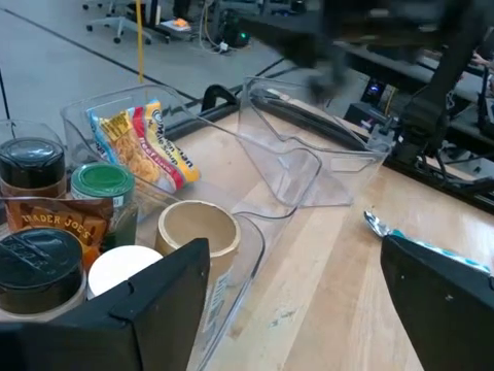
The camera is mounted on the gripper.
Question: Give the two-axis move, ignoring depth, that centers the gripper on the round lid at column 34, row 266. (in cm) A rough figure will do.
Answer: left 13 centimetres, down 4 centimetres

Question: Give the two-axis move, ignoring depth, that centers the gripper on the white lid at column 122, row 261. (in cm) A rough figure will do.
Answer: left 9 centimetres, down 5 centimetres

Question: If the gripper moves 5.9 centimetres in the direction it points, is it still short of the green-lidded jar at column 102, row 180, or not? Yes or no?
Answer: yes

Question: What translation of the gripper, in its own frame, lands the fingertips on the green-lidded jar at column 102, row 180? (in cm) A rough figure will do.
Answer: left 13 centimetres, down 2 centimetres, forward 13 centimetres

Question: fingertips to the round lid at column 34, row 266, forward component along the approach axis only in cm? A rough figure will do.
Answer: 5 centimetres

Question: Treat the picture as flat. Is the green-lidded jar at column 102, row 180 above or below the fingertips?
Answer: above

